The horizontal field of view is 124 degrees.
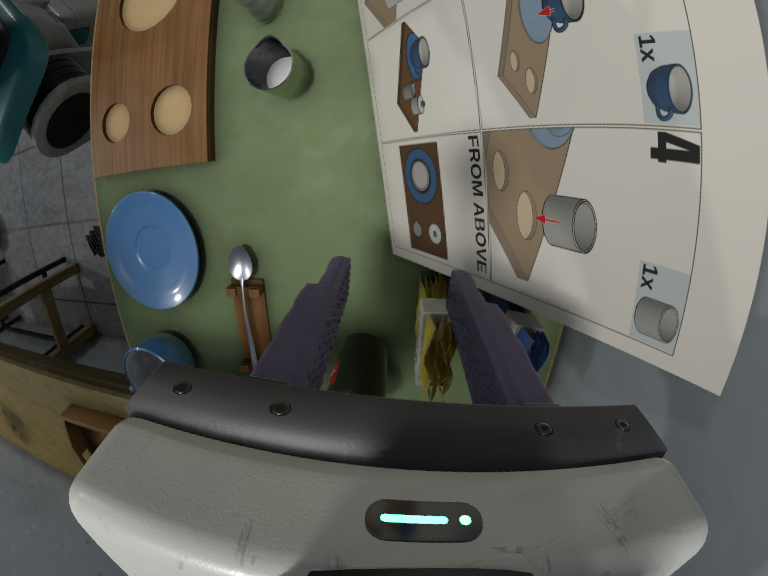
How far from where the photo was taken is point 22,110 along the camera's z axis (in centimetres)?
25.2

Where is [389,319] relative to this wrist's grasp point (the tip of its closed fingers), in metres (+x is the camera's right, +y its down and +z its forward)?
(-0.003, 0.038, 0.181)

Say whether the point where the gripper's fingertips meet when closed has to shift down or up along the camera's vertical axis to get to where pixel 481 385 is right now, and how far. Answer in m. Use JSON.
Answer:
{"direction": "down", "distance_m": 0.039}

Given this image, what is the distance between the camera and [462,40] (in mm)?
180

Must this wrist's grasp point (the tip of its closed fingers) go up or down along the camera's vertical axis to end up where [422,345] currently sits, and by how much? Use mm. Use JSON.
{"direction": "down", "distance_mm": 51}

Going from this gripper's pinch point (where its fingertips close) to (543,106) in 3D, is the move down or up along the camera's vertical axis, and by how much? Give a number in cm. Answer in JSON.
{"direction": "up", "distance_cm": 8.9}

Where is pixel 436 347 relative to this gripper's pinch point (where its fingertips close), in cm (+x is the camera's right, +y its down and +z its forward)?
(3.0, 4.8, 5.4)

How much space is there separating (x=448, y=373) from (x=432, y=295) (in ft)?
0.232

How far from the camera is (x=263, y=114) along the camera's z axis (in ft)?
1.011

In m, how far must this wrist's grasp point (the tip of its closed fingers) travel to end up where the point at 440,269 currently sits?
0.088

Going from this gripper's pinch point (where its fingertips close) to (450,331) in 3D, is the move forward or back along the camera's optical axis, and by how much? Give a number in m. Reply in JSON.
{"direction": "forward", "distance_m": 0.052}

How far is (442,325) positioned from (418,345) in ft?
0.142

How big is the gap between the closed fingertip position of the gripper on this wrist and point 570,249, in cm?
9.9

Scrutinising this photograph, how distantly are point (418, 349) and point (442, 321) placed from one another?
4.2 centimetres

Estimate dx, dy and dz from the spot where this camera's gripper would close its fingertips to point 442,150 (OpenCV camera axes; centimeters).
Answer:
(3.2, -9.4, 2.9)

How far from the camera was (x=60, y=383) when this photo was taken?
1.605ft

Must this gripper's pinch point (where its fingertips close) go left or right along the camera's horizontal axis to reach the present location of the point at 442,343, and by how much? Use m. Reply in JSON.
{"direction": "right", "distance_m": 0.038}

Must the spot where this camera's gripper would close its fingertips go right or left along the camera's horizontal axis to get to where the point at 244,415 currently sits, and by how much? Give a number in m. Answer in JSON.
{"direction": "left", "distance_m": 0.038}

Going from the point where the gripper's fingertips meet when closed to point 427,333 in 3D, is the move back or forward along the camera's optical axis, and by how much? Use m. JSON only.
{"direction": "forward", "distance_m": 0.064}

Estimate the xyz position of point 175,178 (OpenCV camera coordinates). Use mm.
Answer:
(-229, -120, 332)
